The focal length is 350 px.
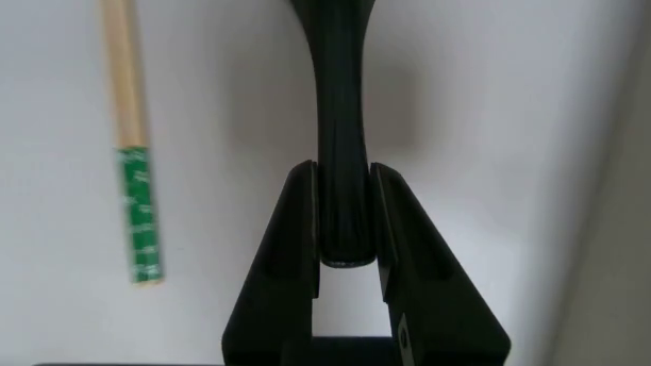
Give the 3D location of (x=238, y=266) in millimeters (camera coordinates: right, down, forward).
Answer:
(-51, 49, 202)

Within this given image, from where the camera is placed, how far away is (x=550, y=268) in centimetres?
20.4

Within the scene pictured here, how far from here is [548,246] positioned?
8.04 inches

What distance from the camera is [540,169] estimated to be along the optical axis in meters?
0.20

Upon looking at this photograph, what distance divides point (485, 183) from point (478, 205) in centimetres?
1.4

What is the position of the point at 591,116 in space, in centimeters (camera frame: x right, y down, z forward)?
(14.4, -3.6, 19.0)

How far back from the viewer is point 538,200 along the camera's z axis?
0.20 meters

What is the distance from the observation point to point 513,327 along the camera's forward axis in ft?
0.70

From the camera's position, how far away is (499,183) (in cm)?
19.9

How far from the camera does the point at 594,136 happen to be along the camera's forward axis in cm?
18.9

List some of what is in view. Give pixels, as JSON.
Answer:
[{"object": "chopsticks", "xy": [131, 150]}, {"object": "spoon handle", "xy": [341, 109]}]

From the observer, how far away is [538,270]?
0.21 meters
